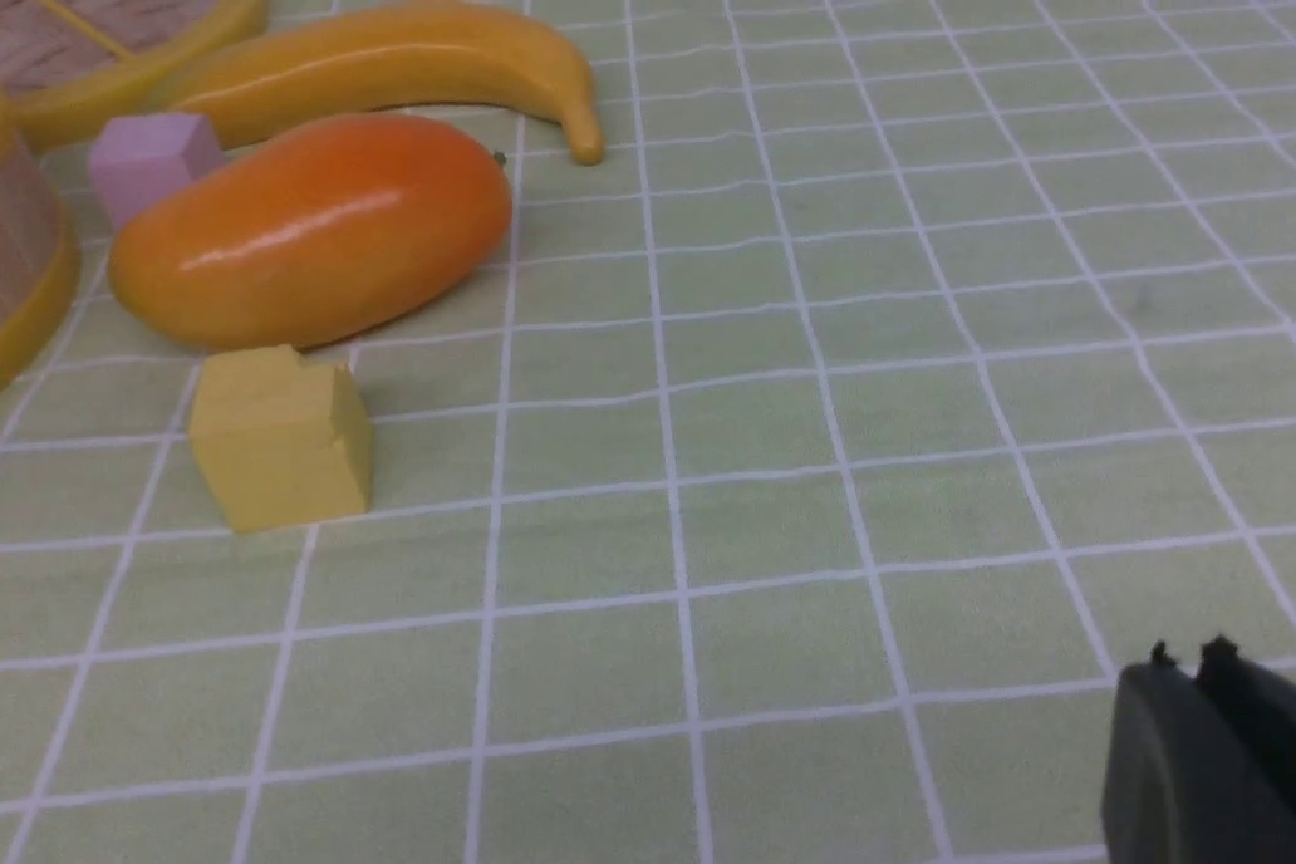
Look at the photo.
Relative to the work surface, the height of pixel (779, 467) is 0 mm.
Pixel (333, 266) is 34 mm above the work surface.
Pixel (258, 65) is 30 mm above the work surface.
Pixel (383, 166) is 51 mm above the work surface.
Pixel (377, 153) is 53 mm above the work surface.
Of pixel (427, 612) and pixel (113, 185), pixel (113, 185) is higher.
